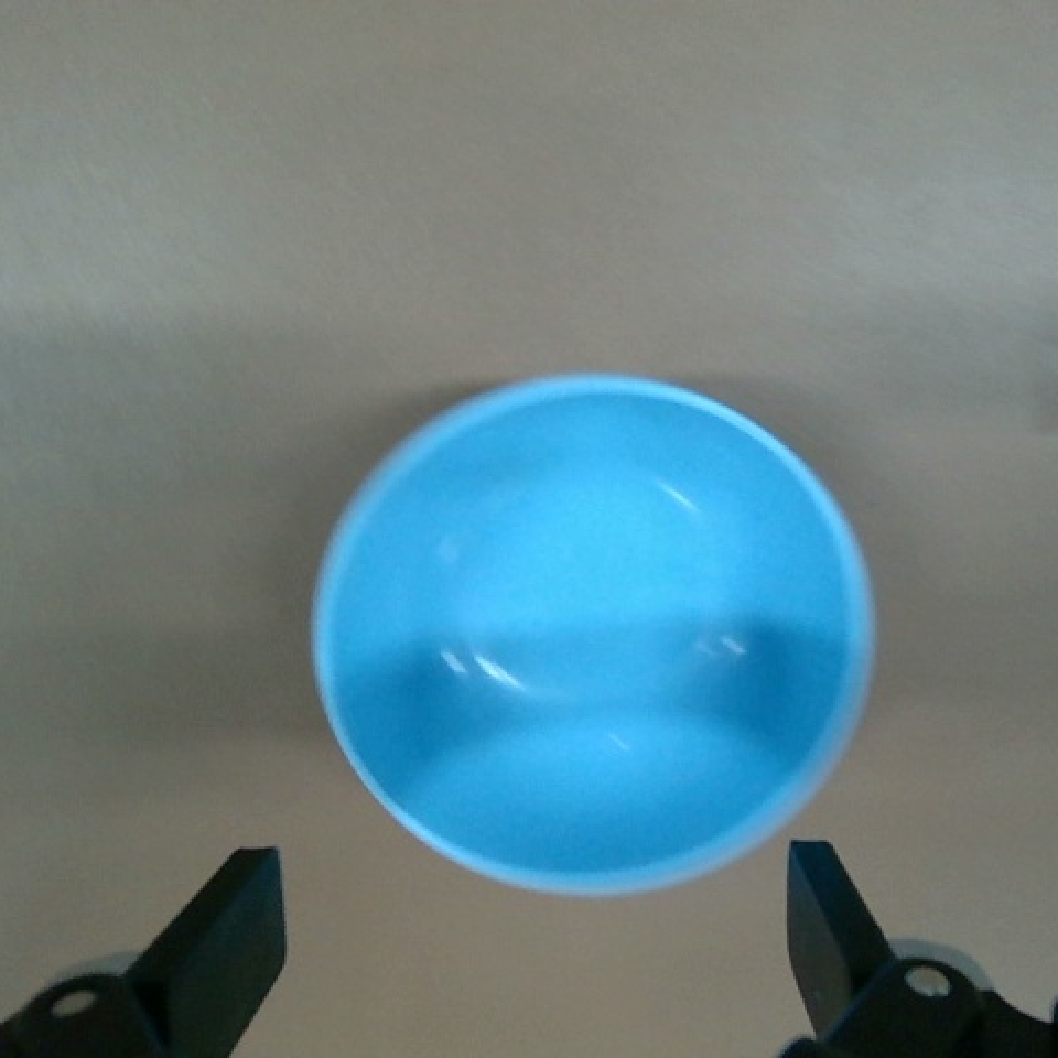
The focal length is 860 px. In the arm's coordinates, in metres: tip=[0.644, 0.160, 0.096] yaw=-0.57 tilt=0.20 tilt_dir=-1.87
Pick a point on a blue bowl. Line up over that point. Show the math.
Blue bowl: at (594, 633)
Where the gripper would land: (541, 648)
Offset right in the image: about 0.016 m
Offset up in the image: about 0.004 m
Image right, in the arm's axes = (cos(yaw), sin(yaw)) = (cos(-0.57), sin(-0.57)) = (0.842, -0.540)
Image up, in the arm's axes = (-sin(yaw), cos(yaw)) = (0.540, 0.842)
Move = offset right * image right + offset up * image up = 0.016 * (0.842, -0.540) + 0.004 * (0.540, 0.842) = (0.016, -0.005) m
Target = tip + move = (0.644, 0.160) + (0.016, -0.005) = (0.660, 0.155) m
Length of the move = sqrt(0.016^2 + (-0.005)^2) = 0.017 m
Lined up before the move (within 0.02 m)? 0.017 < 0.02, so yes
